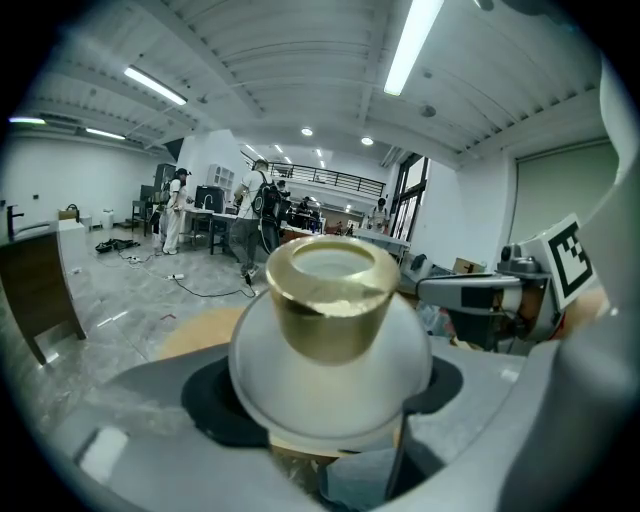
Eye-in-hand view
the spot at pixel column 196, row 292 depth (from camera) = 1.31m
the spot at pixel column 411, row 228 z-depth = 3.96m
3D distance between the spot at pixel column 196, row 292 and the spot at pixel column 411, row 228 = 4.86m
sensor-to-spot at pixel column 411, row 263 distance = 2.90m
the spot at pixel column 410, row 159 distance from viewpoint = 4.65m
